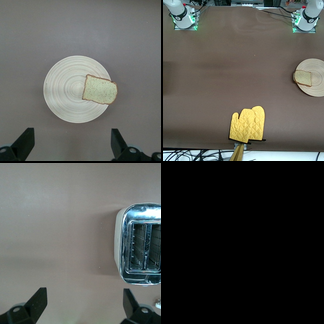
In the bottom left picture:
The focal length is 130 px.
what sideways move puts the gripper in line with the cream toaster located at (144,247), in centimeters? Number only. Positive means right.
16.0
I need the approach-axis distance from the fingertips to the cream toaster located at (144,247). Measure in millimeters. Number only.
219
